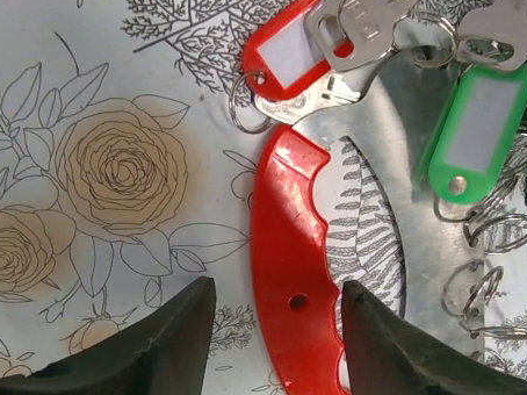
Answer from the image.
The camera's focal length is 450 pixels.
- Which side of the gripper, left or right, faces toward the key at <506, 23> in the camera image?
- right
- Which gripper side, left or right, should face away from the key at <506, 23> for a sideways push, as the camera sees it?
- left
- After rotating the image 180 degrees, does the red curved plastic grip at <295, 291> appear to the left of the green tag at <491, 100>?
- no
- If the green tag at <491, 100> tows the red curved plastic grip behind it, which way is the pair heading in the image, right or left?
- right
